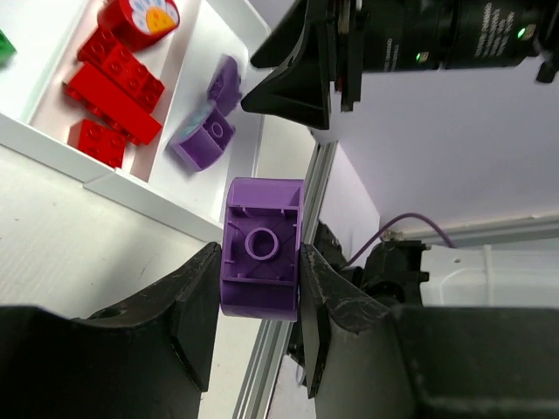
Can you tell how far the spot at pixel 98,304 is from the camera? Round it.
The camera is separated from the spot at pixel 98,304 by 24 centimeters.

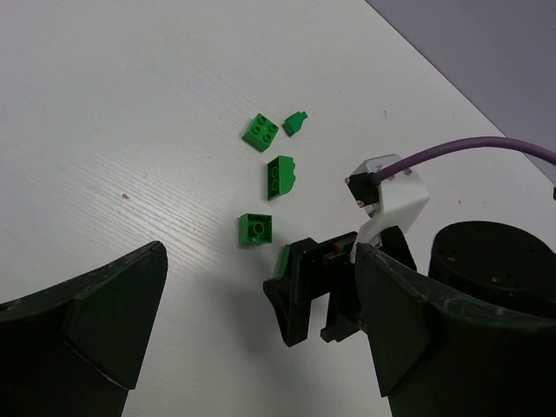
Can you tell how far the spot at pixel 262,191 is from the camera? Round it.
The camera is separated from the spot at pixel 262,191 by 42 centimeters.

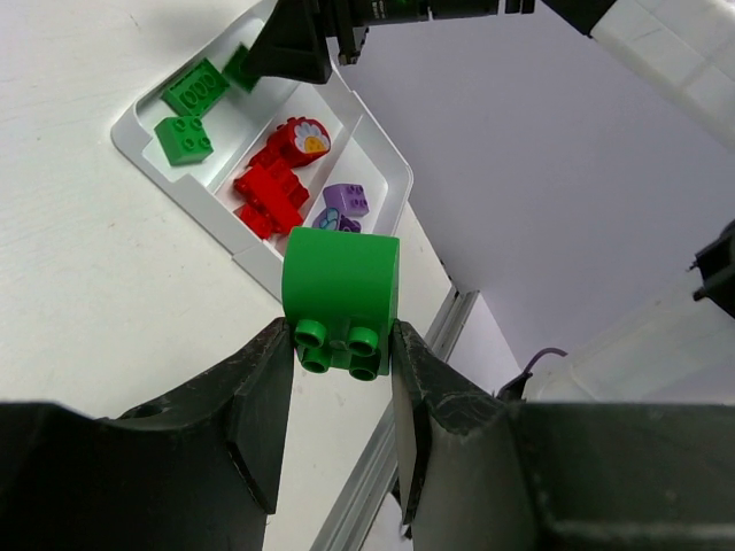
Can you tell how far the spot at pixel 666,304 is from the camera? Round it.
The camera is separated from the spot at pixel 666,304 by 34 centimeters.

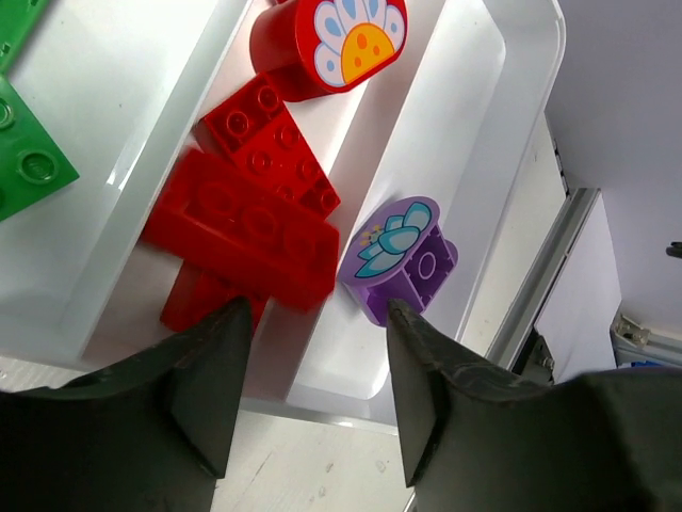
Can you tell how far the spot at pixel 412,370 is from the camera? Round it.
The camera is separated from the spot at pixel 412,370 by 10 centimeters.

